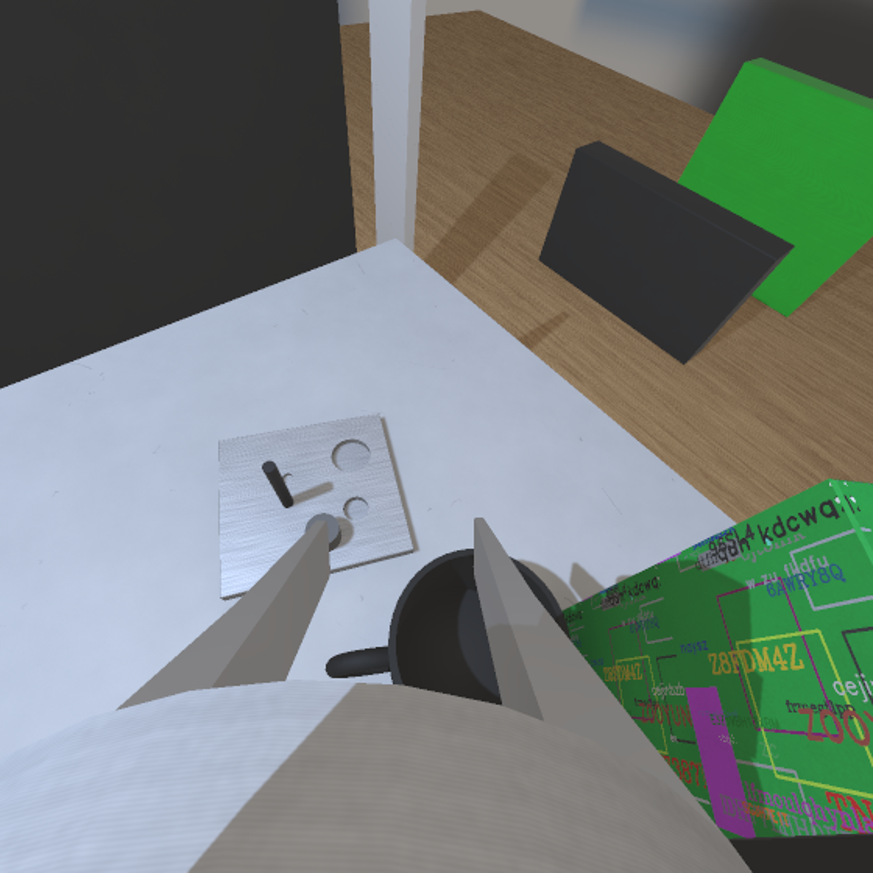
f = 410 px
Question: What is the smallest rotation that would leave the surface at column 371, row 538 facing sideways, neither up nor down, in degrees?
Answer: 90 degrees.

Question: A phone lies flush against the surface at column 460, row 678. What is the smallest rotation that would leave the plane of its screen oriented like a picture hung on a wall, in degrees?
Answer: 90 degrees.

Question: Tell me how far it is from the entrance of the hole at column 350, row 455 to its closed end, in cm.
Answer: 0.6cm.

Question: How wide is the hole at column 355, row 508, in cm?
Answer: 1.9cm.

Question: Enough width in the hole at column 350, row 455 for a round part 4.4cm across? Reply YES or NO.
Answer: NO.

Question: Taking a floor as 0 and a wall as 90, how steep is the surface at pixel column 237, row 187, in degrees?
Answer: 90 degrees.

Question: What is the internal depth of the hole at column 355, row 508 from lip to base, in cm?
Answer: 0.6cm.

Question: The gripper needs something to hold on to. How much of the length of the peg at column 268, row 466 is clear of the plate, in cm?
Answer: 5.9cm.

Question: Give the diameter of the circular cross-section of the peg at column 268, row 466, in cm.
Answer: 0.8cm.

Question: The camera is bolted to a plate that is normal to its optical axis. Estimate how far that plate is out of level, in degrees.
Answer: 33 degrees.

